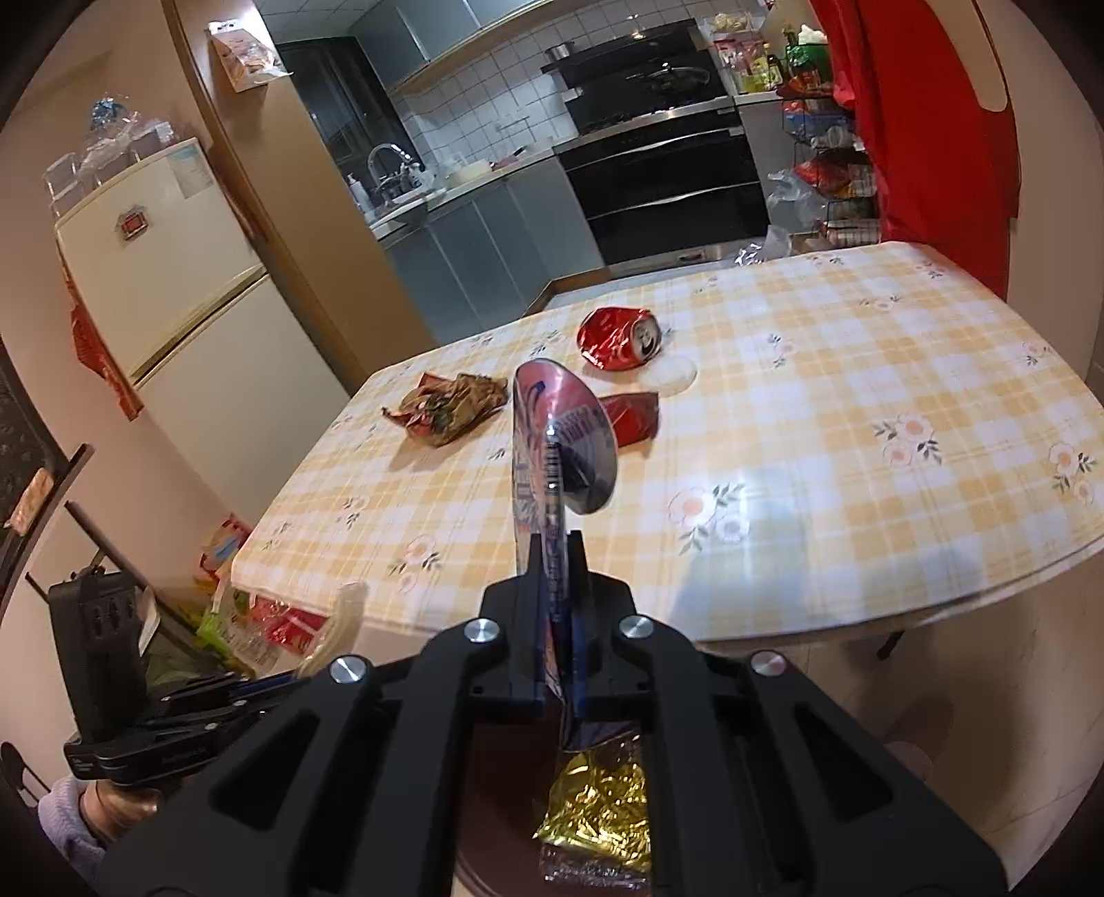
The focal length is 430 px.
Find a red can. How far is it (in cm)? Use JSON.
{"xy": [615, 337], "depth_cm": 49.4}
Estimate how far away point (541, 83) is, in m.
1.88
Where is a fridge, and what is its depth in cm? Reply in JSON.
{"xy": [224, 406], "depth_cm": 79.6}
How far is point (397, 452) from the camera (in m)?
0.59
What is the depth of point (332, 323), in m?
1.02
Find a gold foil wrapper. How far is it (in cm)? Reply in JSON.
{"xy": [599, 798], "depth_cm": 30.4}
